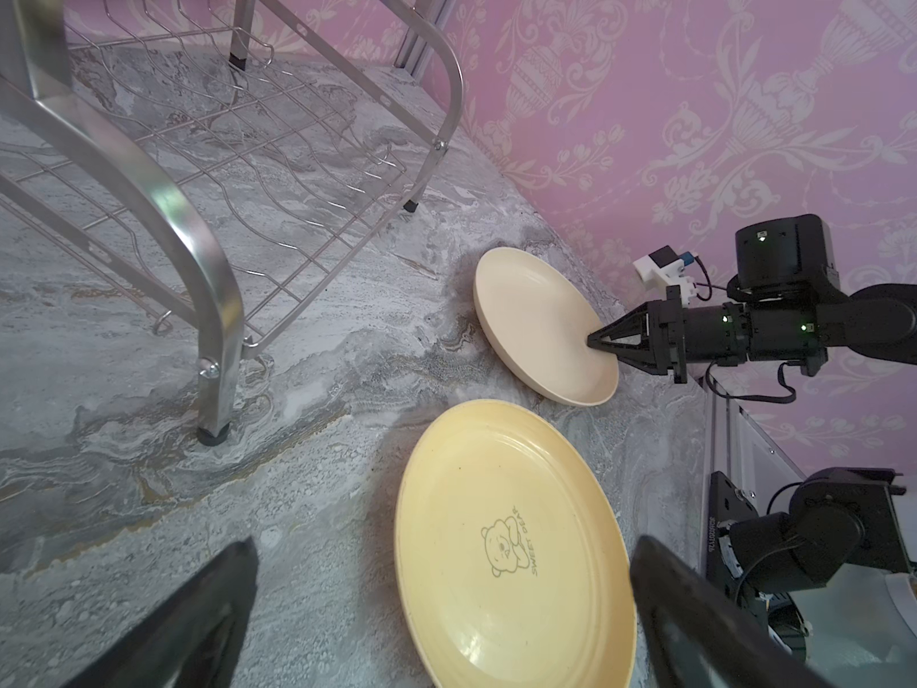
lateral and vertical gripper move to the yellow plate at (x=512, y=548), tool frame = 2.1 in right, 6.6 in down
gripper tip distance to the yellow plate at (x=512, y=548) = 8.5 in
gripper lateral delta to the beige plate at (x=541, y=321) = 4.8 in right
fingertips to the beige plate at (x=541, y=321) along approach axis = 14.0 in
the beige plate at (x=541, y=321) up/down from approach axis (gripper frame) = 4.0 in down
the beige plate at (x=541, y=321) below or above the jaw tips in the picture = above
